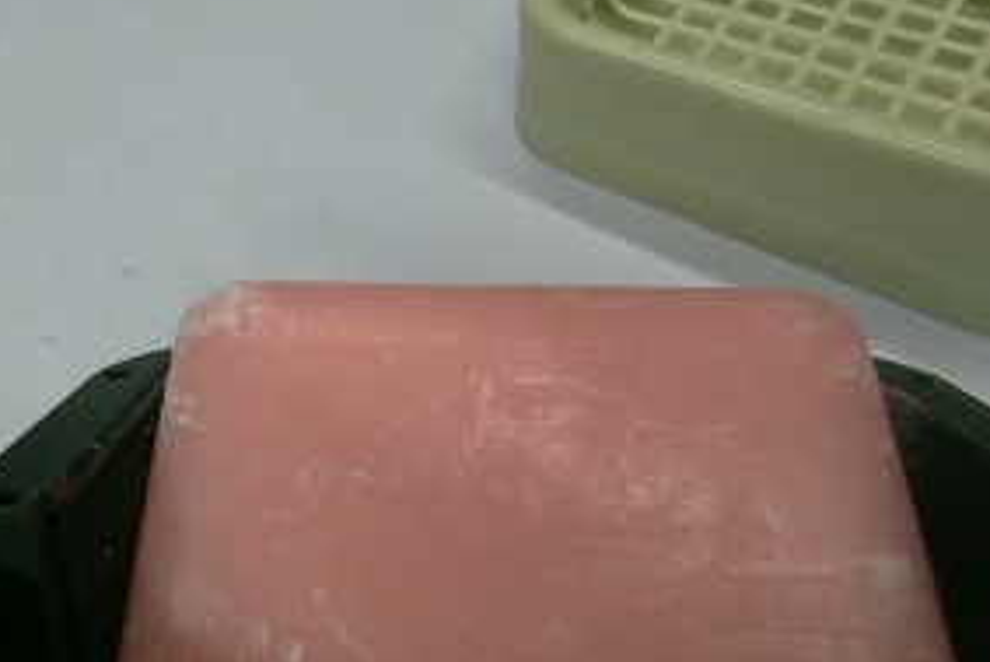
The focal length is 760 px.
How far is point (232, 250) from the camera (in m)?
0.17
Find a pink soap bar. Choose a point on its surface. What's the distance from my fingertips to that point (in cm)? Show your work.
Where the fingertips would meet: pixel (503, 408), depth ≈ 11.2 cm
Pink soap bar: pixel (533, 558), depth ≈ 6.5 cm
Forward = object depth − fingertip depth = 6.5 − 11.2 = -4.7 cm
Right of the fingertips ≈ -0.1 cm
Down from the fingertips ≈ 1.0 cm
Straight-line distance = √(forward² + right² + down²) = √((-4.7)² + (-0.1)² + 1.0²) = 4.8 cm
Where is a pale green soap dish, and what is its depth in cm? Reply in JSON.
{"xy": [757, 92], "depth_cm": 13.0}
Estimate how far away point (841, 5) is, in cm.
16.3
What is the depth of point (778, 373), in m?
0.07
